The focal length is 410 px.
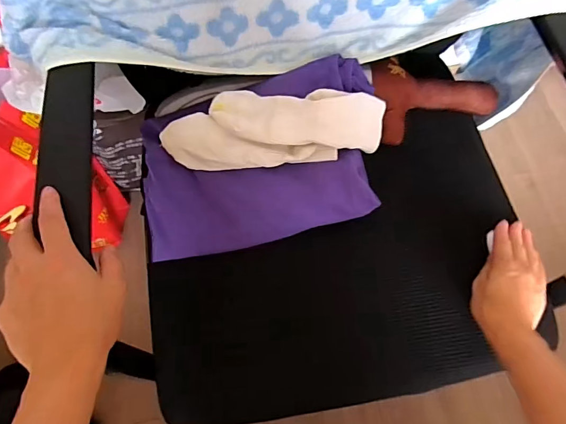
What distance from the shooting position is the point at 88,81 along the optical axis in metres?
0.421

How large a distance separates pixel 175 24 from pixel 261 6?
9.9cm

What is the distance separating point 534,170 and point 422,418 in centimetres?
67.7

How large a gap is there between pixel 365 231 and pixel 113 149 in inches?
22.84

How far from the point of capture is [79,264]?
1.025 ft

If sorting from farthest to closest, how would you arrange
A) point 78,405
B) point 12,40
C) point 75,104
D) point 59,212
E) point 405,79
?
point 405,79 → point 12,40 → point 75,104 → point 59,212 → point 78,405

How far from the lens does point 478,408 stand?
2.723 ft

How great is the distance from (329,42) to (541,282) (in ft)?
1.251

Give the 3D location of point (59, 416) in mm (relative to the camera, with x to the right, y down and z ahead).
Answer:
(-139, 127, 256)

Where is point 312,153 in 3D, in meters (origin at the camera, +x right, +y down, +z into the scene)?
(0.035, -0.070, 0.496)

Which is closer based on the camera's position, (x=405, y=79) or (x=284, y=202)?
(x=284, y=202)

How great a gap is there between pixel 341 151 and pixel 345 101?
61 mm

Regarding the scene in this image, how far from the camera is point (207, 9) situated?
46.0cm

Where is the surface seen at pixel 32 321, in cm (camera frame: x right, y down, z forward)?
(-17.4, 7.6, 28.7)

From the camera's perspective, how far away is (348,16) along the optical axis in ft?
1.644

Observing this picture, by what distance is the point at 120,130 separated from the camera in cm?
87.3

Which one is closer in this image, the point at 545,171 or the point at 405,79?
the point at 405,79

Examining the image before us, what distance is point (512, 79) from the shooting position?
0.554 m

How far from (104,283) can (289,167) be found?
0.260m

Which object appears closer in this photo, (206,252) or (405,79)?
(206,252)

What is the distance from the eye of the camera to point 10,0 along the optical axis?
0.424 m

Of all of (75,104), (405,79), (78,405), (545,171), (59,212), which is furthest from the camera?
(545,171)

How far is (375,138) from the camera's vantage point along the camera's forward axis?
0.517 meters
